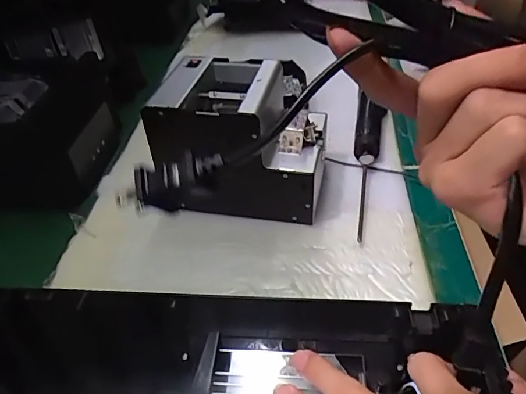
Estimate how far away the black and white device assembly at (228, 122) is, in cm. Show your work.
Endpoints: (141, 120), (326, 120)
Actual span ≈ 21.4 cm
Apparent span = 326 − 141 = 185 px
Focal length ≈ 440 px
Depth = focal length × actual span / apparent span = 440 × 21.4 / 185 = 50.9 cm
